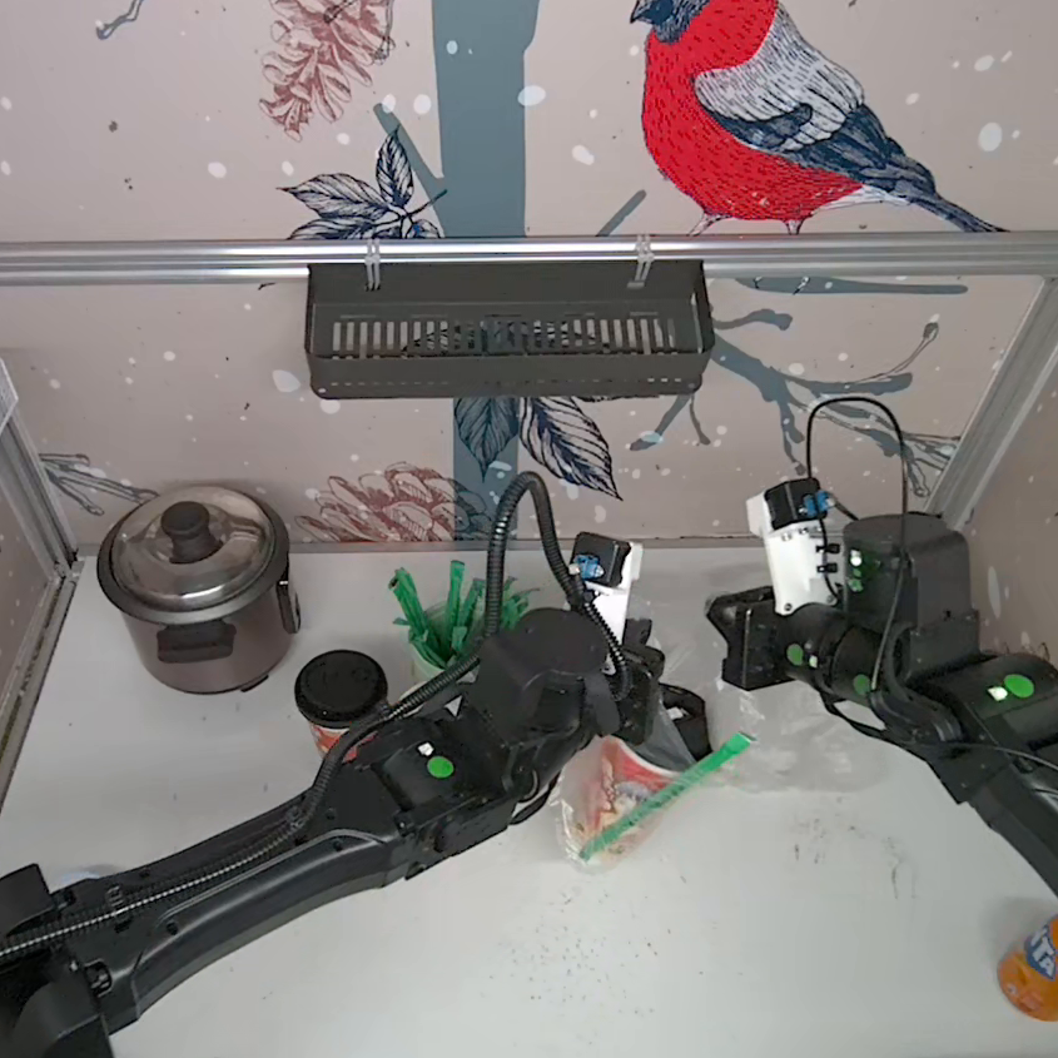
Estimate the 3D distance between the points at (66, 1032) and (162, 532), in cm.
65.4
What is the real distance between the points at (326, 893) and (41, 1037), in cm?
15.2
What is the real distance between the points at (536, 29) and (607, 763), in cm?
66.1
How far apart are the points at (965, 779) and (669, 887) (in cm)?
45.6
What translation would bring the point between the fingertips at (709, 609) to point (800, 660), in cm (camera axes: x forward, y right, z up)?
-12.1, 2.9, -3.7
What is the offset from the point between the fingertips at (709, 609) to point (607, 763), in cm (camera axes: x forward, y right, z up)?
2.4, -8.0, -13.1
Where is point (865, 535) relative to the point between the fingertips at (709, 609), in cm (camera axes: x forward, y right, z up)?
-19.5, 4.0, 4.2
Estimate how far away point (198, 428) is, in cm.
114.5
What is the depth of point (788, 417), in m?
1.139
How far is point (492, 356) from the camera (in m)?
1.072
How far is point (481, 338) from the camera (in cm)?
107.3
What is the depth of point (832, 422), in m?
1.148
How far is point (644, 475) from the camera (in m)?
1.211
